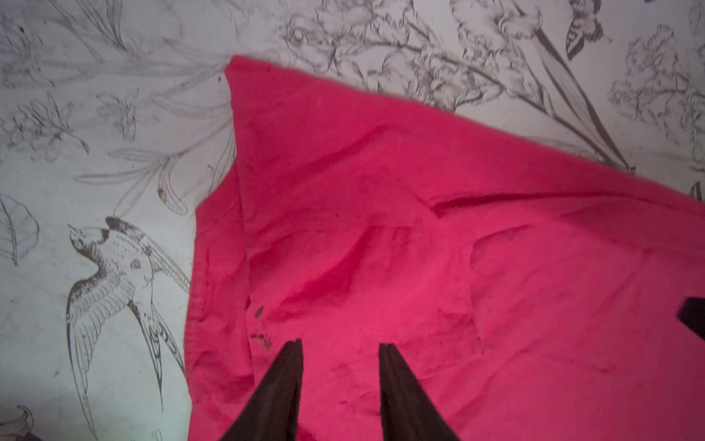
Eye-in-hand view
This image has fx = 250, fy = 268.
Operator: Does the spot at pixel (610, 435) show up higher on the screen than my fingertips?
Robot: No.
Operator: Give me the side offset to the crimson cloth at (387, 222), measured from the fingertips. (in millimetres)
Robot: That's 41 millimetres to the right.
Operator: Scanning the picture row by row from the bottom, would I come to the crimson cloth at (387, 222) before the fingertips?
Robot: No.
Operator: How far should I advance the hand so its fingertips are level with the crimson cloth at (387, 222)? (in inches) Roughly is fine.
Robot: About 5 inches.
